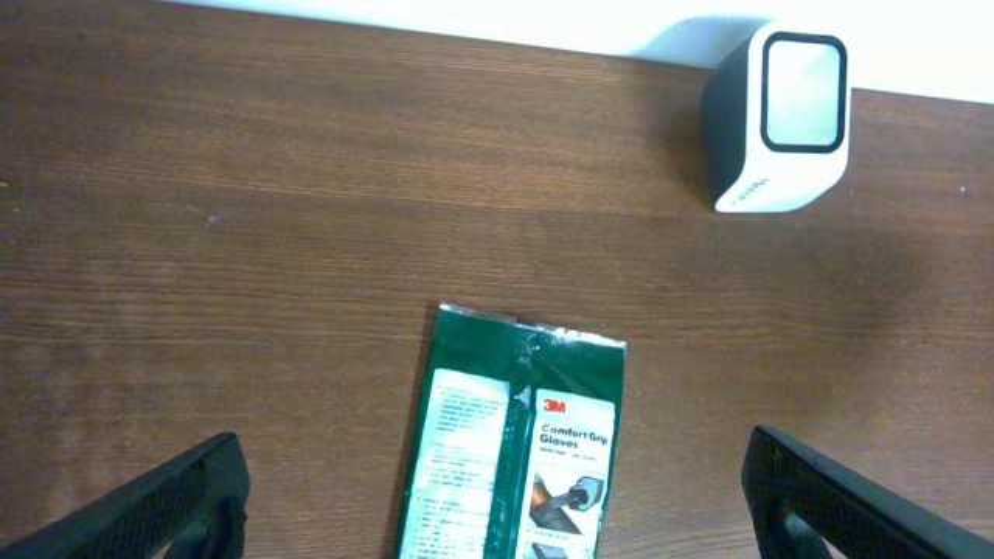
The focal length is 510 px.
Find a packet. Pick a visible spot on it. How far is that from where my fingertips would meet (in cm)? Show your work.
Where the fingertips would meet: pixel (493, 459), depth ~ 9.5 cm
Packet: pixel (519, 412), depth ~ 34.2 cm
Ahead = object depth - fingertip depth = 34.2 - 9.5 = 24.7 cm
Right of the fingertips ~ 1.5 cm
Down from the fingertips ~ 5.5 cm
Distance = sqrt(ahead**2 + right**2 + down**2) = sqrt(24.7**2 + 1.5**2 + 5.5**2) = 25.3 cm
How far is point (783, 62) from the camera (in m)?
0.36
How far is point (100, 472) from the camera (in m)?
0.29
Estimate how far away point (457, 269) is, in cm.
36.3
